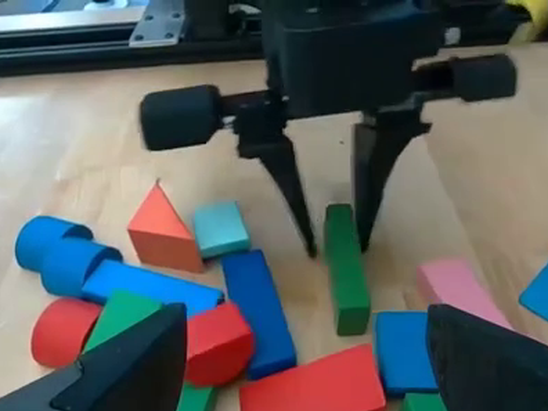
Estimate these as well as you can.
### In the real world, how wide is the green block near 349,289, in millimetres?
Approx. 18 millimetres

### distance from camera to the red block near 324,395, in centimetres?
Approx. 18.8 centimetres

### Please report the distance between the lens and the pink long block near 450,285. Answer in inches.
Approx. 9.0 inches

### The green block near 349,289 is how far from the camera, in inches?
Approx. 8.9 inches

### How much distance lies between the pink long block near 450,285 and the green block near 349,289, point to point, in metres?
Approx. 0.053 metres

